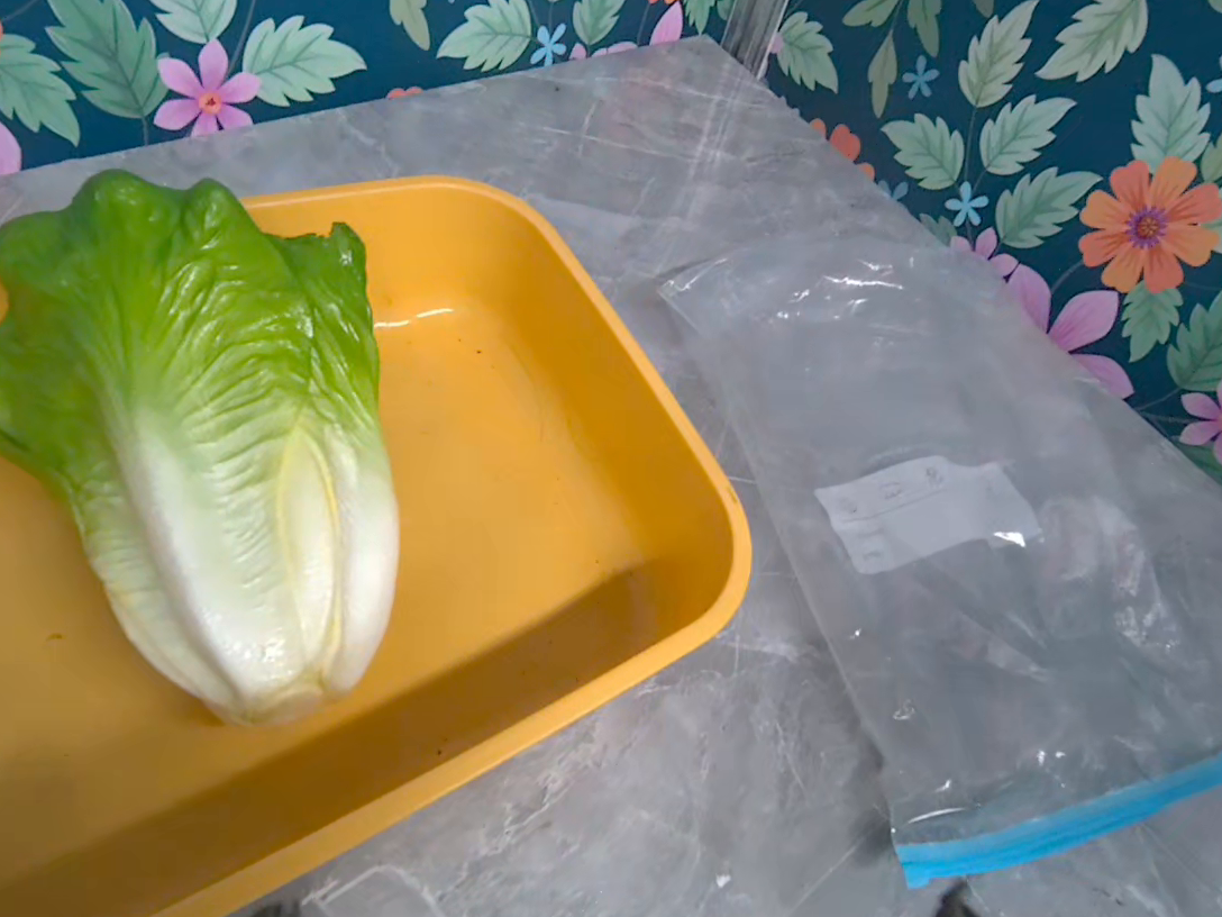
In real life, the cabbage is about 17 cm long.
